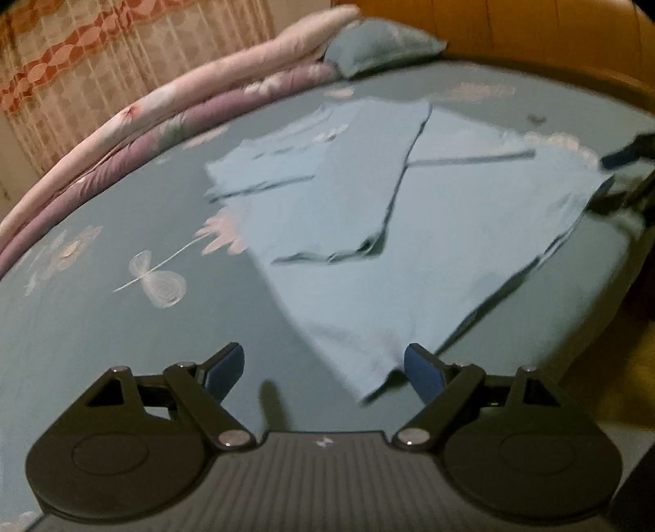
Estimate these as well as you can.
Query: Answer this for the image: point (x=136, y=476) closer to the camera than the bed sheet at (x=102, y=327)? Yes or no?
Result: yes
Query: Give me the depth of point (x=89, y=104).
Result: 150.3cm
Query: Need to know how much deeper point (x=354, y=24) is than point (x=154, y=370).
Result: 64.0cm
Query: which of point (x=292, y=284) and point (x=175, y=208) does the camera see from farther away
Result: point (x=175, y=208)
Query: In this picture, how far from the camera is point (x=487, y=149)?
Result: 28.8cm
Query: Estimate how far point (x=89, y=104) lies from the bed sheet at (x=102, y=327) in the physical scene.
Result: 239.9cm
